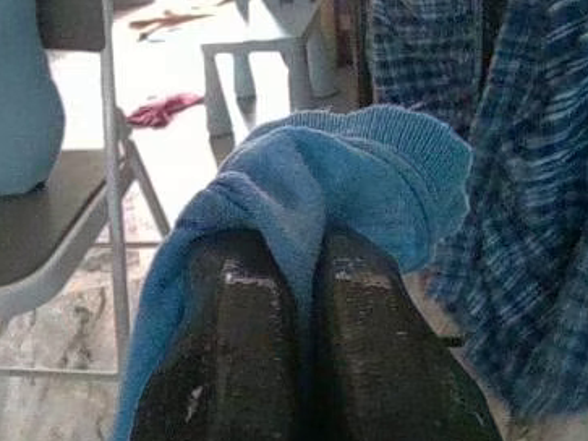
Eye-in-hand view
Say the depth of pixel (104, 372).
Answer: ~44.7 in
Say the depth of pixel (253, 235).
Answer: ~3.4 in
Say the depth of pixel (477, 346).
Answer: ~20.0 in
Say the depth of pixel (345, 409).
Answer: ~2.4 in
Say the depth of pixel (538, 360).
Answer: ~18.5 in
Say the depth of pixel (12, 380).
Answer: ~45.0 in
